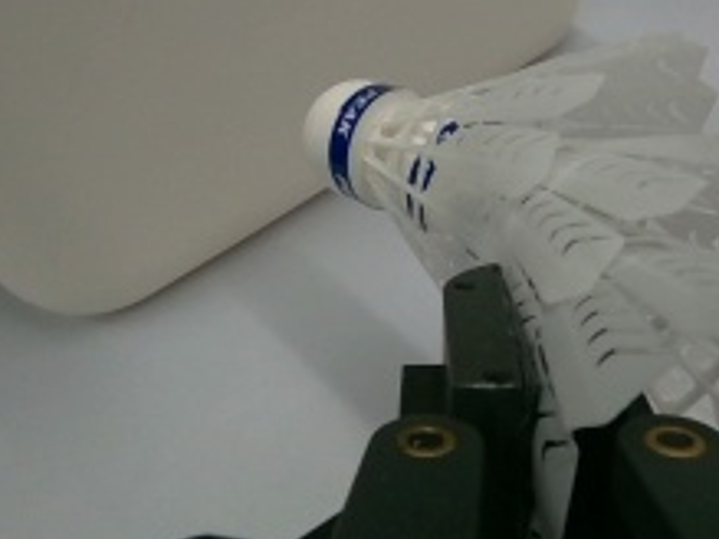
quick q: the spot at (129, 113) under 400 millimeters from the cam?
Yes.
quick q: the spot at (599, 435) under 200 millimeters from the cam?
Yes.
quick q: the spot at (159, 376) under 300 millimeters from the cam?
Yes.
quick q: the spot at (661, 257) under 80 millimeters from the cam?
No.
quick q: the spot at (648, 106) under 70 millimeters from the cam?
No.
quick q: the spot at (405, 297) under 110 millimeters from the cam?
No.
